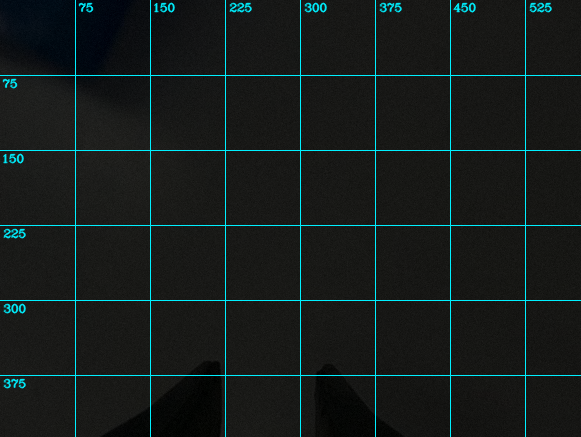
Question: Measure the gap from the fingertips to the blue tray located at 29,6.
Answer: 19.2 centimeters.

